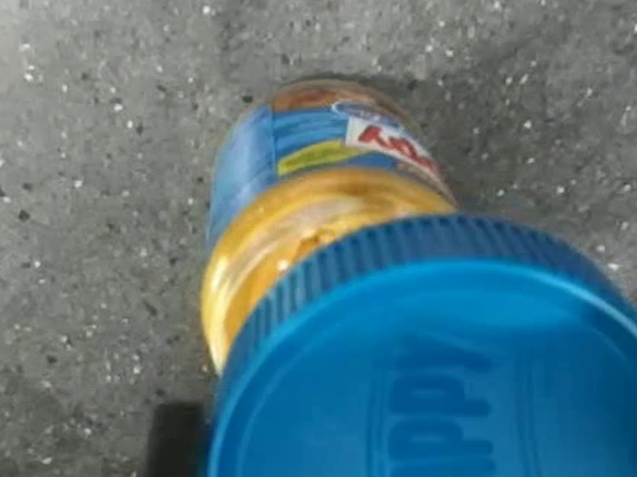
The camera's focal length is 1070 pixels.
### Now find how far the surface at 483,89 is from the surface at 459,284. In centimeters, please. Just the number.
21.8

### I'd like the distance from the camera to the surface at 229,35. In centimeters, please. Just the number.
34.7

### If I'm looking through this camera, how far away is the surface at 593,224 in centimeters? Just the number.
37.9

